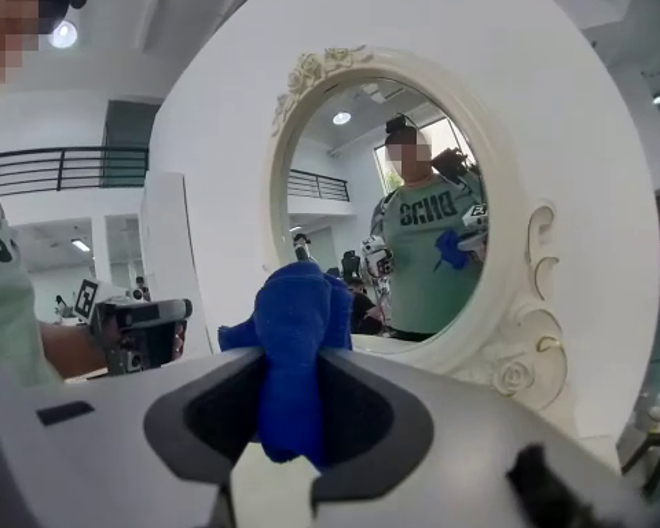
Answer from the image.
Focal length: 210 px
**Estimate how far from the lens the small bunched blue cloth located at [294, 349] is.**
98 millimeters from the camera.

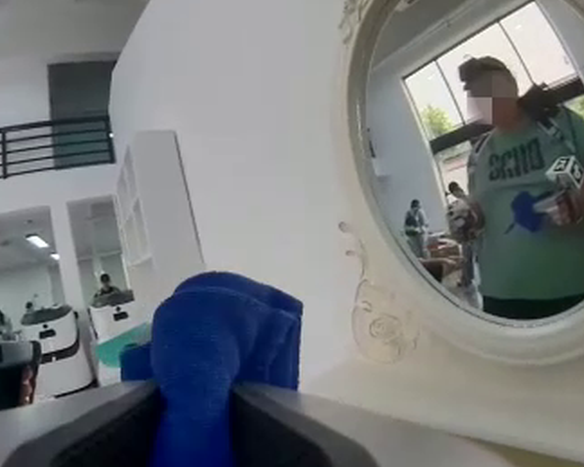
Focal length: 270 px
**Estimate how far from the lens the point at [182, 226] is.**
1244 millimeters from the camera.

